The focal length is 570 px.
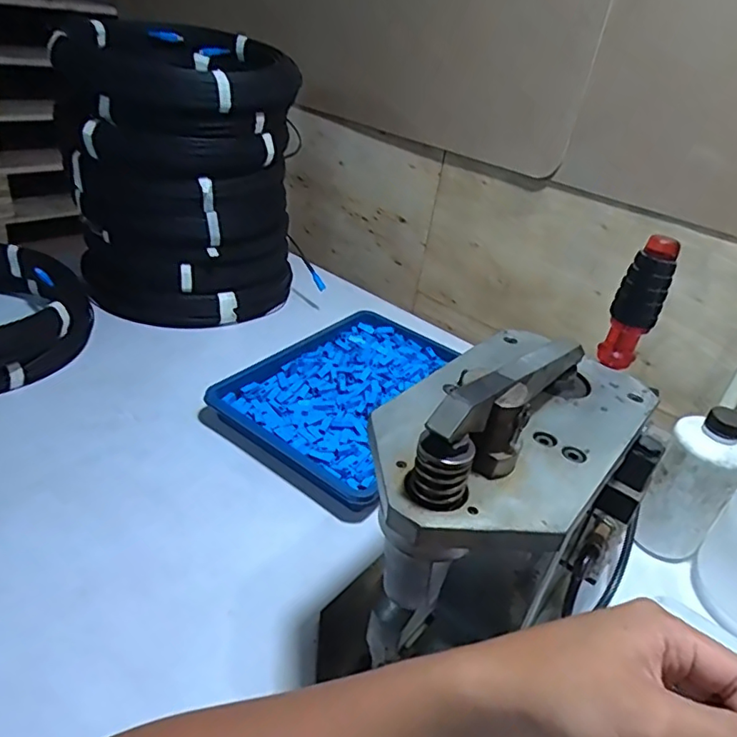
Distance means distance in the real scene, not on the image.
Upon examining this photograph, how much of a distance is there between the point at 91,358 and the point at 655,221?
2.536ft

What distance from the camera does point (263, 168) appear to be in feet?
2.48

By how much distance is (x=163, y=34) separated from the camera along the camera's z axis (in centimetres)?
79.6

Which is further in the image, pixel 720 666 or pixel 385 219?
pixel 385 219

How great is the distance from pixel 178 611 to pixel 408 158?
79.3 cm

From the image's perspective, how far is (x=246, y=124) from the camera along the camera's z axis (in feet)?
2.30

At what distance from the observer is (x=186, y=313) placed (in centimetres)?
81.6

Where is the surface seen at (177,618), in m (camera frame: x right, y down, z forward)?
(-0.153, 0.200, 0.457)

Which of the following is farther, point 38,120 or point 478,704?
point 38,120

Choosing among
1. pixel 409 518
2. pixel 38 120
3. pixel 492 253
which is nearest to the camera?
pixel 409 518

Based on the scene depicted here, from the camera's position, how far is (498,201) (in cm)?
89.5

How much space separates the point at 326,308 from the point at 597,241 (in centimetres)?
43.5

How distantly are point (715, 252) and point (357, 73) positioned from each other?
64.6 centimetres

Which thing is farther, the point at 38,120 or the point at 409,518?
the point at 38,120

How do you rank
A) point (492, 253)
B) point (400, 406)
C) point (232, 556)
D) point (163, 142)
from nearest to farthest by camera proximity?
point (400, 406), point (232, 556), point (163, 142), point (492, 253)

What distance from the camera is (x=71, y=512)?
53.8cm

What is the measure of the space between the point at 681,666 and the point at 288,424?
0.47 m

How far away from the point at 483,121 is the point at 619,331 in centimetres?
56.6

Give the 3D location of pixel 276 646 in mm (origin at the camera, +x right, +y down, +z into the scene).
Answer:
(-74, 224, 459)

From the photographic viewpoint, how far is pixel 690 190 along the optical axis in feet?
2.40

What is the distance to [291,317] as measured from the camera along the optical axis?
90.4cm

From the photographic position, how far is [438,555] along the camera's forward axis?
304 millimetres

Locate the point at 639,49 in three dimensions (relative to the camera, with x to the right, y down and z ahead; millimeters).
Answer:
(343, -404, 705)
